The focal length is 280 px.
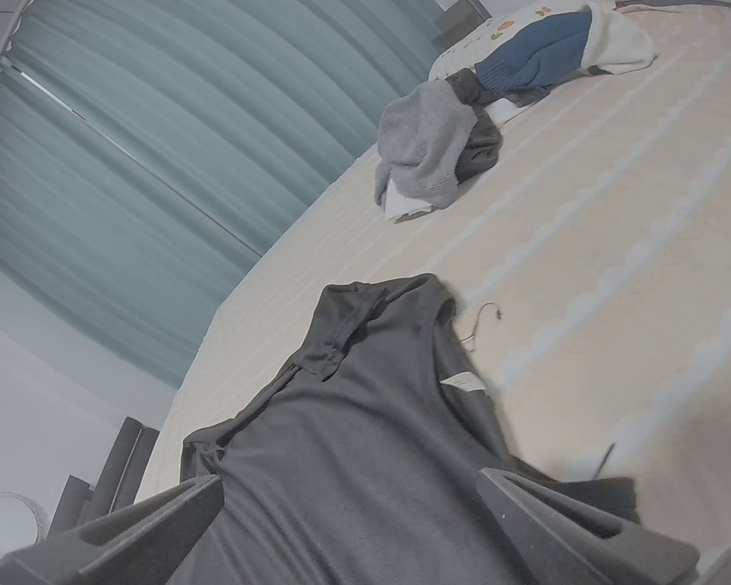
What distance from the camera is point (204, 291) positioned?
1.703 metres

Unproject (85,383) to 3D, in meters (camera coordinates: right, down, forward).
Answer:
(-2.219, 0.627, 1.495)

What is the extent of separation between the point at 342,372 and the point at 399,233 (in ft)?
0.710

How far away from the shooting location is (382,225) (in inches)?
18.11

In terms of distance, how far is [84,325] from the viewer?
5.446 ft

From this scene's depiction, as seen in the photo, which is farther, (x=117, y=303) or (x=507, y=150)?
(x=117, y=303)

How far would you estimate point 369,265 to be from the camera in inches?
15.59

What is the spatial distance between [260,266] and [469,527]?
1.221m

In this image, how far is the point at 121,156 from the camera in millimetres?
1187

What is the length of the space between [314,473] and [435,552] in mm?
129

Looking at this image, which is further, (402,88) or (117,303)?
(117,303)

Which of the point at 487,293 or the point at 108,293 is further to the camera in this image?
the point at 108,293

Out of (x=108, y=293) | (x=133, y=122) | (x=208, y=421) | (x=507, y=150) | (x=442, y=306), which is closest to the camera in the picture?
(x=442, y=306)

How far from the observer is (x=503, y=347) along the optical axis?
0.586ft

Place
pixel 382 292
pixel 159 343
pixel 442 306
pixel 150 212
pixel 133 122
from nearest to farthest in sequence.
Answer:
pixel 442 306, pixel 382 292, pixel 133 122, pixel 150 212, pixel 159 343

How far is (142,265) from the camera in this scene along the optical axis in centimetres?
153.0

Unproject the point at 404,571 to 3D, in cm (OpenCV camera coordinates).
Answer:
(2.6, 15.3, 10.9)

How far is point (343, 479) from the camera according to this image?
0.183 meters

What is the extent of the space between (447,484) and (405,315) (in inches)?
5.79

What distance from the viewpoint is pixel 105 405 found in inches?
61.07

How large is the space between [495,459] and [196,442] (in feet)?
1.475

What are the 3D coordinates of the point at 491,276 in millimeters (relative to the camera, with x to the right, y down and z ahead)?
(106, -15, 227)

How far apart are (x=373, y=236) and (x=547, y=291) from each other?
30.8 centimetres
